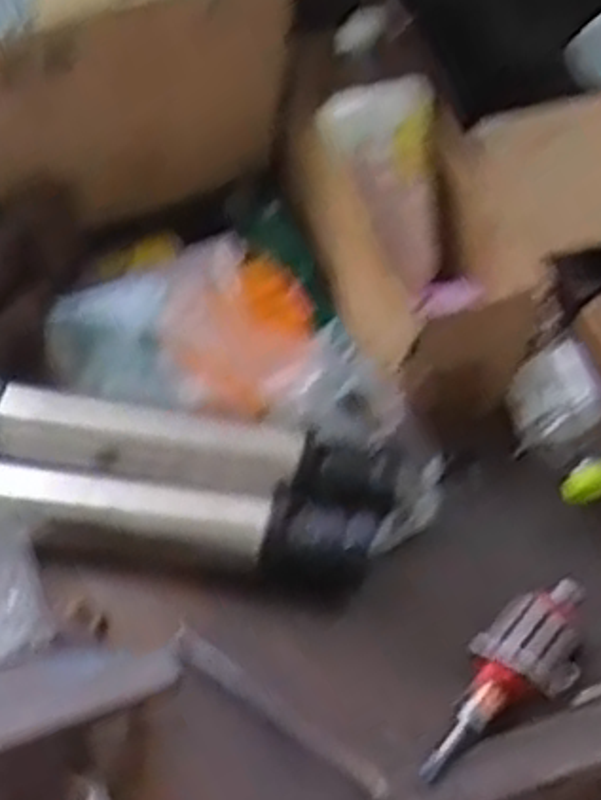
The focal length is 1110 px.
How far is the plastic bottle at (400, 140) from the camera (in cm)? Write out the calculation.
Endpoints: (360, 8), (426, 317)
Real size ≈ 24.2 cm
Apparent size = √((426 - 360)² + (317 - 8)²) = 316 px
Distance = focal length × real size / apparent size = 1110 × 24.2 / 316 = 85.0 cm
